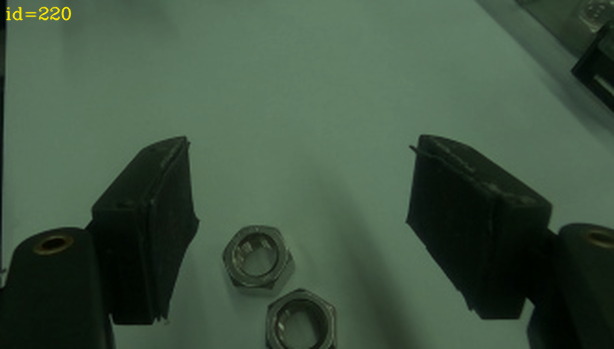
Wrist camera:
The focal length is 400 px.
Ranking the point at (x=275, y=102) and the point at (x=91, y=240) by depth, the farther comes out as the point at (x=275, y=102).
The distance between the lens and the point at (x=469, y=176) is 3 in.
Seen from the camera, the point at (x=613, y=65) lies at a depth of 6 in.
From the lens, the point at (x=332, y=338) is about 5 in away.
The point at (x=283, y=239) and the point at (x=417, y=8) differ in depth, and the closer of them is the point at (x=283, y=239).
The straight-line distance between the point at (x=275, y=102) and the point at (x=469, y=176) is 4 in.
